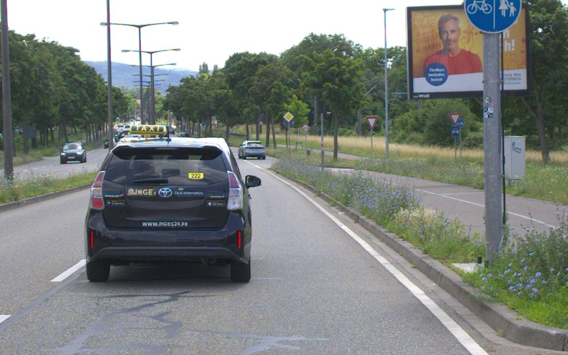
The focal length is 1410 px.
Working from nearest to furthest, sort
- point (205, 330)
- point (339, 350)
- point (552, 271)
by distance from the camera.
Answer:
point (339, 350) → point (205, 330) → point (552, 271)

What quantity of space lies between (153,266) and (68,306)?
0.92 metres

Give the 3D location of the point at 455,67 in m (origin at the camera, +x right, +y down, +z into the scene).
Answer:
(5.23, -3.33, 42.93)

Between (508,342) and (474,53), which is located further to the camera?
(474,53)

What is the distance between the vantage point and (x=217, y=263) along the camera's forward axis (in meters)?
13.6

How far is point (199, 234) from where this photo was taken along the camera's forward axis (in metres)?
13.7

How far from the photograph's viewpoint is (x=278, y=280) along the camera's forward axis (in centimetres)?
1582

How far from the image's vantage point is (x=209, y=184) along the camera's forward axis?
13678 millimetres

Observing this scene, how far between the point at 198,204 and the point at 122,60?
55.7m

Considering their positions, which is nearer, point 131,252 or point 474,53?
point 131,252

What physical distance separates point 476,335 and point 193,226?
3399 mm

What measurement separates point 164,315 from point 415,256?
688 cm

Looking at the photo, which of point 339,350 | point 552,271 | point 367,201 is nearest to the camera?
point 339,350

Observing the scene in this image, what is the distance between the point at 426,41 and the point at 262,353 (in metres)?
33.3

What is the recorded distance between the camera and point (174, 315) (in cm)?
1249

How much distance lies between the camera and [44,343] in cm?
1063

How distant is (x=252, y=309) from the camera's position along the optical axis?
13.0 meters

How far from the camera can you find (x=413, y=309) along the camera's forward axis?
13.1 meters

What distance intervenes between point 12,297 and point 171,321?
248cm

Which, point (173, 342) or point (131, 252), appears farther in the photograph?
point (131, 252)

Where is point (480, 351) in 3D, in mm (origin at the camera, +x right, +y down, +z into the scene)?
(1469, 1287, 10536)

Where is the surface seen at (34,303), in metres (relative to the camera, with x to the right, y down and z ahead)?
(-2.38, 1.19, 13.40)

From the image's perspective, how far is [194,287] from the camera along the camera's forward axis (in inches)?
586
